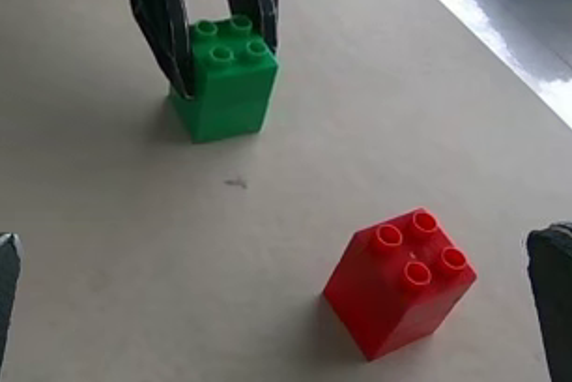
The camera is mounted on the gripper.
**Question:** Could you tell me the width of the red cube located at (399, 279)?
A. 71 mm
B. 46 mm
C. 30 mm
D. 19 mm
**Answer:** B

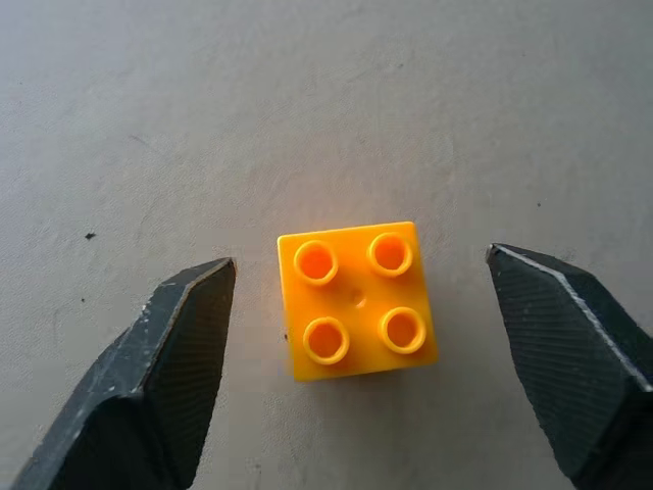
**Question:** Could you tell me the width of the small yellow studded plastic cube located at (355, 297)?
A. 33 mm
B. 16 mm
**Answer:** A

